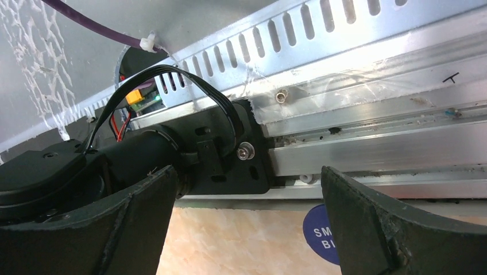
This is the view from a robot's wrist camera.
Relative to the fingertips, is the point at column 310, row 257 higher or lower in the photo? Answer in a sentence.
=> The point at column 310, row 257 is lower in the photo.
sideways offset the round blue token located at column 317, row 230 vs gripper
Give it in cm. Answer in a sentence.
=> The off-center distance of the round blue token located at column 317, row 230 from the gripper centerline is 4.9 centimeters right.
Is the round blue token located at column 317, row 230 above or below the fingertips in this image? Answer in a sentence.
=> In the image, the round blue token located at column 317, row 230 is below the fingertips.
